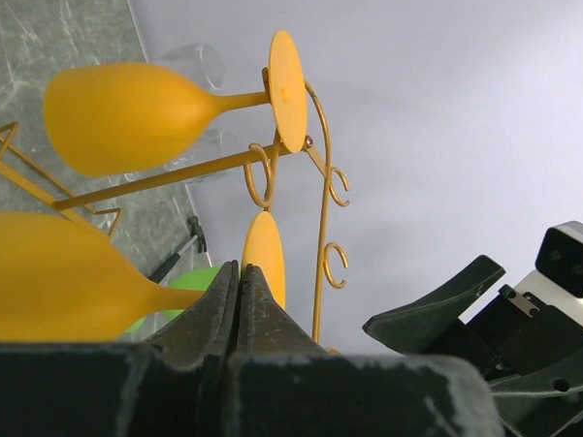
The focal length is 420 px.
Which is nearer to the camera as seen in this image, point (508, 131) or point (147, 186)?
point (147, 186)

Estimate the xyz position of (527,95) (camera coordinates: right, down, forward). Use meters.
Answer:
(0.317, -0.166, 0.588)

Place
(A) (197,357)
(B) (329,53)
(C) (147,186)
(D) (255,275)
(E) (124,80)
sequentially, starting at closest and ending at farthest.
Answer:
(A) (197,357) < (D) (255,275) < (E) (124,80) < (C) (147,186) < (B) (329,53)

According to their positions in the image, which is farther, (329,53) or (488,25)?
(329,53)

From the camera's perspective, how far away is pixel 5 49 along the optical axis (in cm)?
44.2

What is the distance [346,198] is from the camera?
70.7cm

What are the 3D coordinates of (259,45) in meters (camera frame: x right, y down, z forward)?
(-0.052, -0.277, 0.667)

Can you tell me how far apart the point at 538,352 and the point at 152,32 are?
71.7cm

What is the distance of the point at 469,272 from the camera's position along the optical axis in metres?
0.333

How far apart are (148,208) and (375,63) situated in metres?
0.404

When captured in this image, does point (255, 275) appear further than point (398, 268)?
No

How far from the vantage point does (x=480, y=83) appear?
599 millimetres

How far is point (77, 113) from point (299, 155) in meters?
0.462

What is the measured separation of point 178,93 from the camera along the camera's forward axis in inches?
10.80

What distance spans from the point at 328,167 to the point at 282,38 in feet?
0.369

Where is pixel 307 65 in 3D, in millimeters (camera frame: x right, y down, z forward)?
(23, -238, 657)

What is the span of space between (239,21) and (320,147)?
239 mm

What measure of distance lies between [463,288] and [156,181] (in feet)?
0.869

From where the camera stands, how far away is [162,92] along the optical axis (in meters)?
0.272

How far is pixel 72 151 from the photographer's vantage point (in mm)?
287

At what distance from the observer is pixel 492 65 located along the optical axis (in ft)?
1.927

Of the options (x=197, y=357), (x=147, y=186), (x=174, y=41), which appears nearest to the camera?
(x=197, y=357)

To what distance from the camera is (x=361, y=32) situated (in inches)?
24.37
